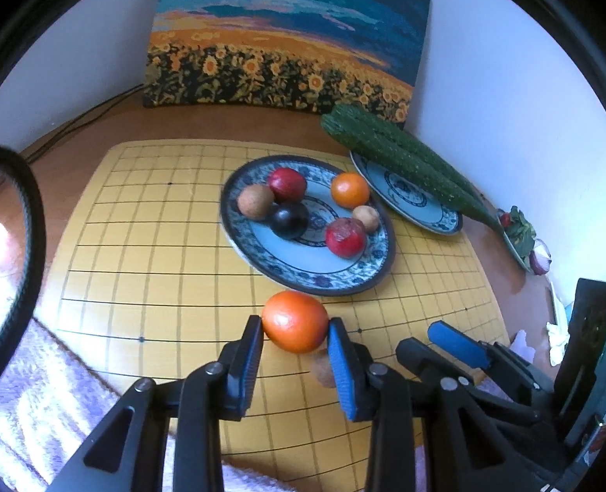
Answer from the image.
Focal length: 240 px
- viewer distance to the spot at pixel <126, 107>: 26 cm
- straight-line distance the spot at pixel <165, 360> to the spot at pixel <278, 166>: 19 cm
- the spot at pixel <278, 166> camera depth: 22 cm
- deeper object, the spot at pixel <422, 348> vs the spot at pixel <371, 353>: the spot at pixel <371, 353>
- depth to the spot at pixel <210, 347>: 12 cm
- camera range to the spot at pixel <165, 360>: 11 cm
